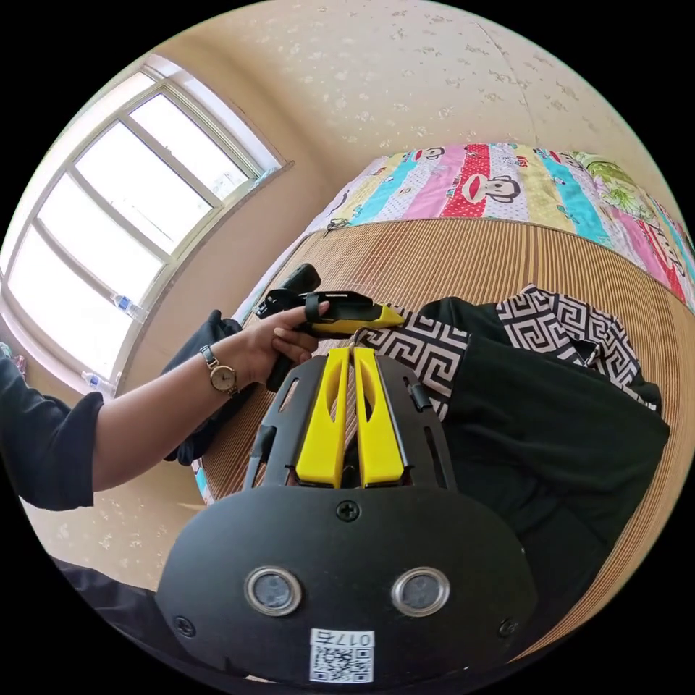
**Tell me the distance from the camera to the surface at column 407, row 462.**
2.4 inches

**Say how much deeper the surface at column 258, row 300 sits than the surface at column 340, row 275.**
6.8 inches

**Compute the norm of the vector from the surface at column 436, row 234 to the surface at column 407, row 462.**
17.6 inches

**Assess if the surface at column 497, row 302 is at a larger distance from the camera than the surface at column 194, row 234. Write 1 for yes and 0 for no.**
0

